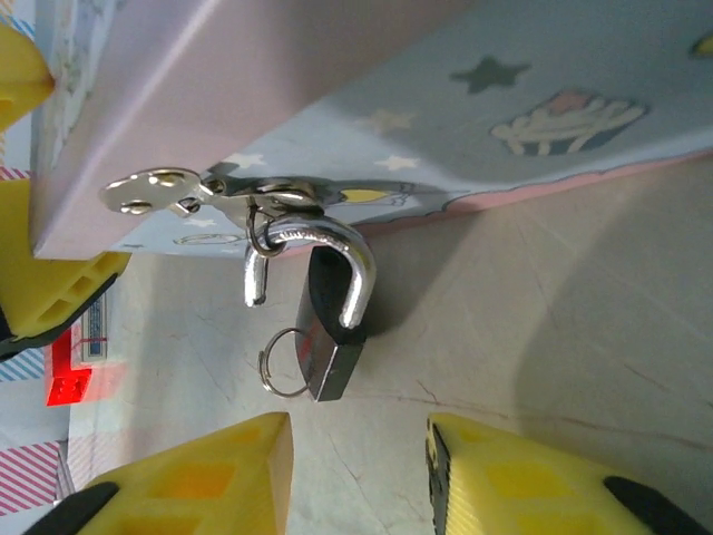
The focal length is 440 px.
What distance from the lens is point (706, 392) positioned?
6.5cm

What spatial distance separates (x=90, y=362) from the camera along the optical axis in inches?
14.79

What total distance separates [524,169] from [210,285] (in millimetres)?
170

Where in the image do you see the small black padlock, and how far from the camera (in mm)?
(331, 334), 105 mm

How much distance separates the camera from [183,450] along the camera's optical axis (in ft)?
0.242

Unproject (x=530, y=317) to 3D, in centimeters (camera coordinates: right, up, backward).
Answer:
(3.6, -1.0, -8.7)

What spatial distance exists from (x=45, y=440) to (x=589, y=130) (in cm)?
71.4

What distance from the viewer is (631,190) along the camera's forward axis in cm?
7.4

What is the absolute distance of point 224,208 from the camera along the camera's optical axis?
8.4cm

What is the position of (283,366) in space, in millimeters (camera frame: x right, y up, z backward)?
(-24, -35, -157)

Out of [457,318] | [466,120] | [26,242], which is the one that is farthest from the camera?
[26,242]

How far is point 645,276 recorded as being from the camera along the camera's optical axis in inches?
2.83

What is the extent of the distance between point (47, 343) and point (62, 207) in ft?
0.332

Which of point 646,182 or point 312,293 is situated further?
point 312,293

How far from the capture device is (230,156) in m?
0.062

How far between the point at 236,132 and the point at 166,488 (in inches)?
2.13

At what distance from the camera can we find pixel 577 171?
0.073m

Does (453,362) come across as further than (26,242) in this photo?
No
